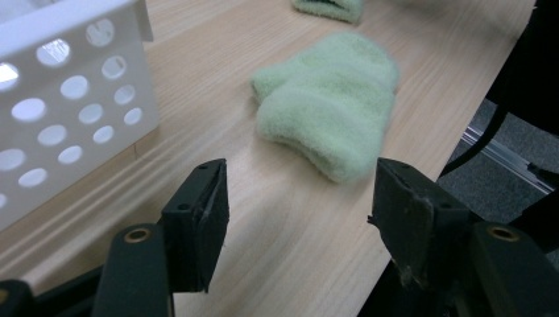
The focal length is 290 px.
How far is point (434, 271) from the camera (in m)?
0.069
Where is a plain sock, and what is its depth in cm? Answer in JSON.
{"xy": [330, 112], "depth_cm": 15.0}
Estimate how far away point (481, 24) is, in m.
0.271
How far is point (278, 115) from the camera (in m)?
0.149
